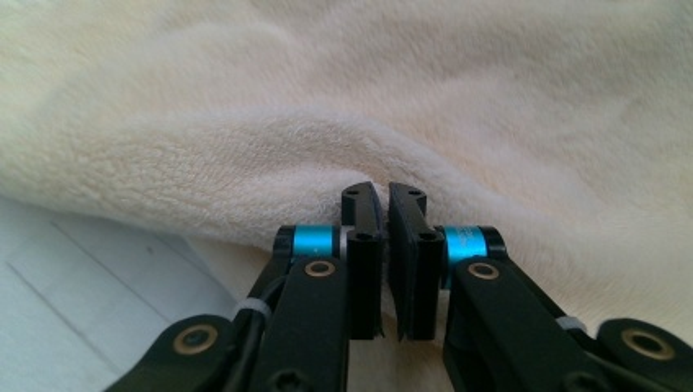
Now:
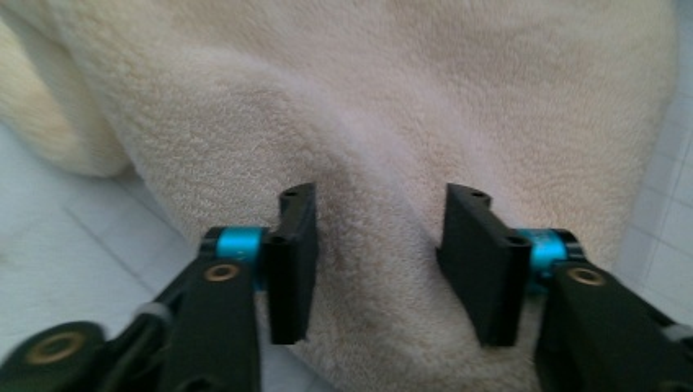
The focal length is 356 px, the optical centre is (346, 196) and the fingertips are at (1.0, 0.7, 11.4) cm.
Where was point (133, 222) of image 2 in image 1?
[80, 276]
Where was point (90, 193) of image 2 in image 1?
[36, 245]
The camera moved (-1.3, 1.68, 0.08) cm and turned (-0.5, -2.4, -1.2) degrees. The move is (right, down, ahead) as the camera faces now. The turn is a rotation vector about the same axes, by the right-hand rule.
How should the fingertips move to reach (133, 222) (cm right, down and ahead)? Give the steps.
In image 1: (80, 276)
Lens distortion: small
Corrected for the turn = (80, 276) rotated by (0.5, 2.4, 1.2) degrees = (101, 265)
Parallax in y = 265 - 222 = 43 px
Pixels from centre = 265 - 196 = 69 px
Depth = (focal length * move down - pixels from centre * move ahead) / parallax = (356 * 1.68 - 69 * 0.08) / 43 = (598.08 - 5.52) / 43 = 592.56 / 43 = 13.8 cm
Right of the camera = (x - centre x) * depth / focal length = (133 - 346) * 13.8 / 356 = -8.3 cm
Down from the camera = (y - centre y) * depth / focal length = (222 - 196) * 13.8 / 356 = 1.0 cm
Offset = (right, down, depth) - fingertips = (-8.3, 1.0, 13.8) - (1.0, 0.7, 11.4) = (-9.3, 0.3, 2.4) cm
If I closed now, would that point be between the fingertips? no
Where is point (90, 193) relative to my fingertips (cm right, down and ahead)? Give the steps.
In image 1: (36, 245)
Lens distortion: small
Corrected for the turn = (36, 245) rotated by (0.5, 2.4, 1.2) degrees = (61, 234)
Parallax in y = 234 - 193 = 41 px
Pixels from centre = 234 - 196 = 38 px
Depth = (focal length * move down - pixels from centre * move ahead) / parallax = (356 * 1.68 - 38 * 0.08) / 41 = (598.08 - 3.04) / 41 = 595.04 / 41 = 14.5 cm
Right of the camera: about -10.6 cm
Down from the camera: about -0.1 cm
Offset = (right, down, depth) - fingertips = (-10.6, -0.1, 14.5) - (1.0, 0.7, 11.4) = (-11.6, -0.8, 3.1) cm
If I closed now, would that point be between the fingertips? no
